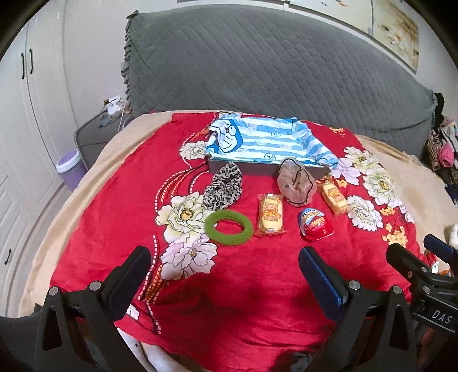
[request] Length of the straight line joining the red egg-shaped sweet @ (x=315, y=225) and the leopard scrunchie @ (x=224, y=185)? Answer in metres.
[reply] around 0.197 m
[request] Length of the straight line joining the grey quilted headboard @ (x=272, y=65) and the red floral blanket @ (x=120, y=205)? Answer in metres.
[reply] around 0.798 m
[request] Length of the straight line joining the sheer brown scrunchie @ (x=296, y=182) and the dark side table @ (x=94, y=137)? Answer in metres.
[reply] around 1.045 m
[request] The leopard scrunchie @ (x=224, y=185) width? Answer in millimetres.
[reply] around 69 mm
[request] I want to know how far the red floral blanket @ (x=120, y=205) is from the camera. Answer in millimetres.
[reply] around 323 mm
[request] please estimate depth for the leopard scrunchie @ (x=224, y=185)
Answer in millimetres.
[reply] around 368 mm
